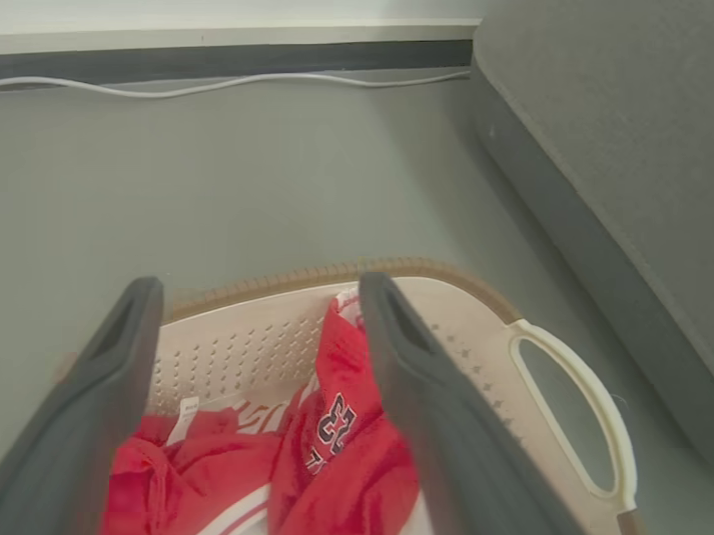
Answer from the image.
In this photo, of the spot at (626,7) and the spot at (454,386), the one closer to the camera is the spot at (454,386).
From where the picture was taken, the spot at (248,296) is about 27.5 centimetres away.
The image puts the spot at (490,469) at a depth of 6.6 centimetres.
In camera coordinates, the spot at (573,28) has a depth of 45.7 centimetres.
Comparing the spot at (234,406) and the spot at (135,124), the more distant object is the spot at (135,124).
